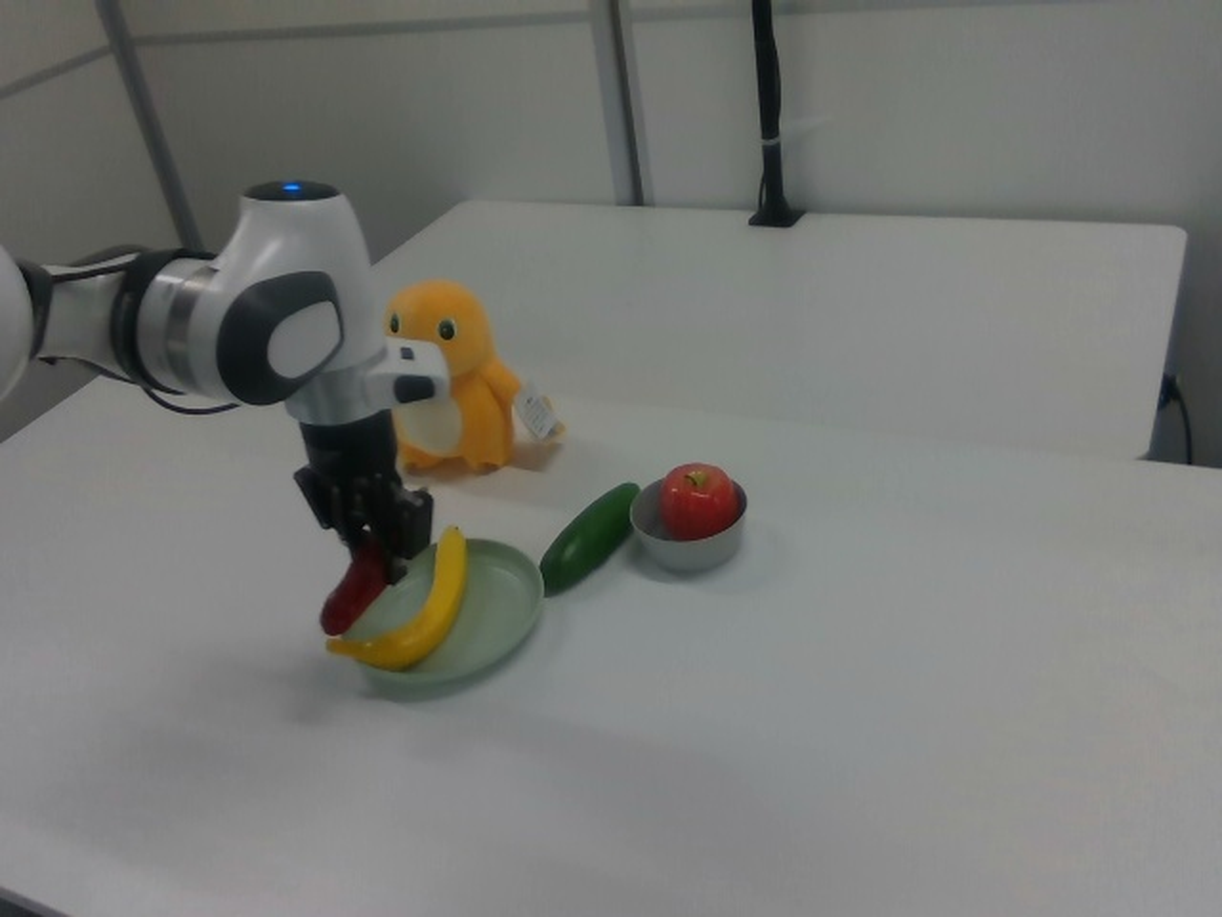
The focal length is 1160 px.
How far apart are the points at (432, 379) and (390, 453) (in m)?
0.08
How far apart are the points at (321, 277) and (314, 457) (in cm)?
17.2
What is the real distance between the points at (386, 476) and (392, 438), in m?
0.03
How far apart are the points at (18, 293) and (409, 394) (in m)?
0.34
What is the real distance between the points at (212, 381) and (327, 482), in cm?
22.0
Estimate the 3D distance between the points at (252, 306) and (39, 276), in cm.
13.5
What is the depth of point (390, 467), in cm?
95.6
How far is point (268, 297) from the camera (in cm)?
78.5
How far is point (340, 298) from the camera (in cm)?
85.5
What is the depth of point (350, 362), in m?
0.89
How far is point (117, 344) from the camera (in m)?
0.81
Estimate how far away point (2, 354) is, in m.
0.60
